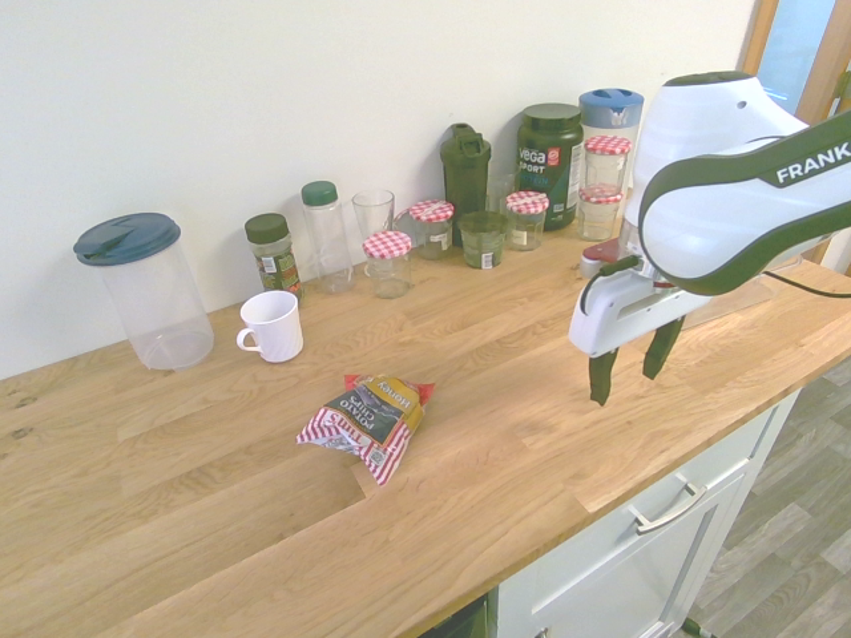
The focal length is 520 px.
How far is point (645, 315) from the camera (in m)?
0.535
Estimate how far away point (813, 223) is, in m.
0.304
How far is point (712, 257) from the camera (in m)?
0.348
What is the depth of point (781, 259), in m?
0.358
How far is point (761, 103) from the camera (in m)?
0.399
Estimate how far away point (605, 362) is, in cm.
55.7
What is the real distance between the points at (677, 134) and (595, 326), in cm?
18.0
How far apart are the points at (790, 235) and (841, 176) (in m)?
0.041
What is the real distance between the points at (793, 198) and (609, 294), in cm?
19.3
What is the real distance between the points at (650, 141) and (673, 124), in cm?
2.4
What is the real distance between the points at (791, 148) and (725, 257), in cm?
7.3
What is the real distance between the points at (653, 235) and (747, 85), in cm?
15.0
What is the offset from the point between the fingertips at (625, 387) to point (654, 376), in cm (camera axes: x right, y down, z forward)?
3.9, -1.2, 0.7
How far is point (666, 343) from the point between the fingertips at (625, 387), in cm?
7.1
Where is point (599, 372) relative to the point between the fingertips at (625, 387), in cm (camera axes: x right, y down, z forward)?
-4.9, -2.3, -5.0
